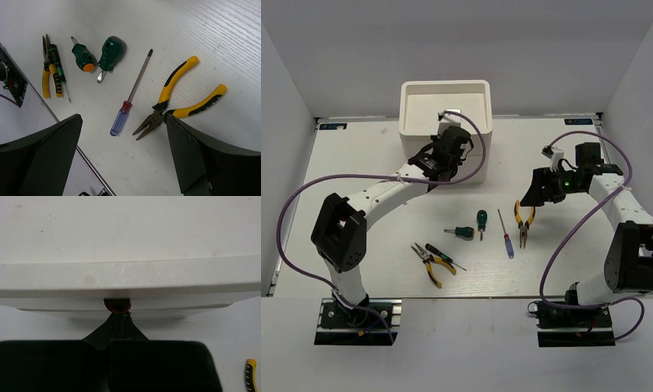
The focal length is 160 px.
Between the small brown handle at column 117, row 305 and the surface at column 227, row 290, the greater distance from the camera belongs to the small brown handle at column 117, row 305.
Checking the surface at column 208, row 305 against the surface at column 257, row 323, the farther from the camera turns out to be the surface at column 257, row 323.
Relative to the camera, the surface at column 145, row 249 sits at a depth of ten centimetres.
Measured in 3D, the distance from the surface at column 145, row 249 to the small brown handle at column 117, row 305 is five centimetres.
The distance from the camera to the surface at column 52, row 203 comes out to eleven centimetres.
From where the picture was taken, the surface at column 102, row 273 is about nine centimetres away.
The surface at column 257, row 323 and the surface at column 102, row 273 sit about thirty-six centimetres from each other.
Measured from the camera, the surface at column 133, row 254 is ten centimetres away.
